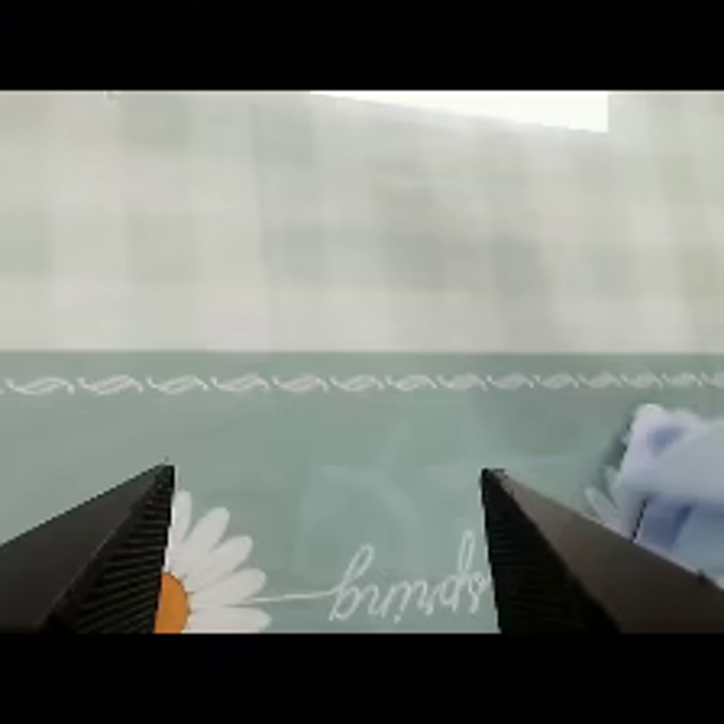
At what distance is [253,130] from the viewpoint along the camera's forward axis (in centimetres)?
46.6

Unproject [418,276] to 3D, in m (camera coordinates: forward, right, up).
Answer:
(0.481, 0.050, 0.061)

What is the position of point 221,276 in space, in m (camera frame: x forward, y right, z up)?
(0.436, -0.065, 0.055)

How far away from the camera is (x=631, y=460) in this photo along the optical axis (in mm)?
499

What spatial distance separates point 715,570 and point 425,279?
264 millimetres

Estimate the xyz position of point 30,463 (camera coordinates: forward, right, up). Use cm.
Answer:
(37.6, -14.9, -4.3)

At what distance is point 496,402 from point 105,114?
0.928 feet

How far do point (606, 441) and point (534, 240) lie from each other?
14.0 cm

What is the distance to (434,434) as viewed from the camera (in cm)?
45.6

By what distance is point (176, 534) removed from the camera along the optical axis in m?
0.390

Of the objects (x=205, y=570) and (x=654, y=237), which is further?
(x=654, y=237)

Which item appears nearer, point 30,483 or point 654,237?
point 30,483

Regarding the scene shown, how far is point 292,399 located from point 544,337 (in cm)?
17.8

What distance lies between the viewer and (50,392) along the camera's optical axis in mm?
388

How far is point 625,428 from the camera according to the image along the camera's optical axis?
1.656 ft

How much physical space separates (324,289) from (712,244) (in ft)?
1.028

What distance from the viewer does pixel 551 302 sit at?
511 mm

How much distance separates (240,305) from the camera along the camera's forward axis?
1.428ft

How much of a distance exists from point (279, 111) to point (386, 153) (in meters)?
0.072

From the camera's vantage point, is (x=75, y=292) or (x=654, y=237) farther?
(x=654, y=237)

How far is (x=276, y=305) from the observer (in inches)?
17.43
